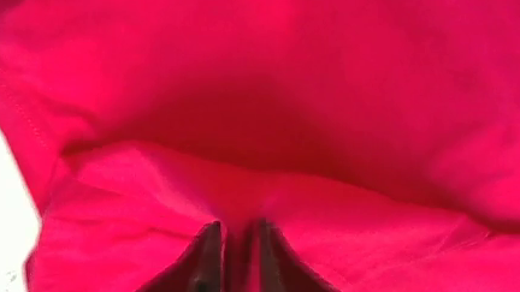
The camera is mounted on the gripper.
1. How far apart sideways are the gripper tips and the cloth at <366, 66>, and in what direction? No need to be exact.
Right by 5 centimetres.
2. Tool tip moves 15 centimetres along its heading. Still short of the cloth at <366, 66> afterwards? Yes or no?
No.
